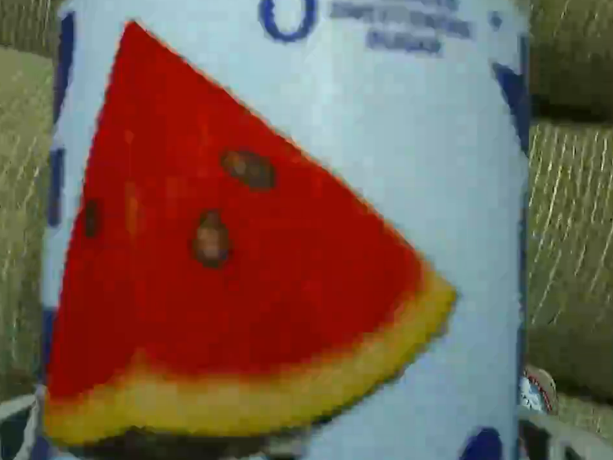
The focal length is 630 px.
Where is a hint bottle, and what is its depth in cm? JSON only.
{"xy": [289, 150], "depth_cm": 6.3}
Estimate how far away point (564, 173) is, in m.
0.470
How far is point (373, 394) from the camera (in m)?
0.063
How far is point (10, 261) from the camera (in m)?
0.282
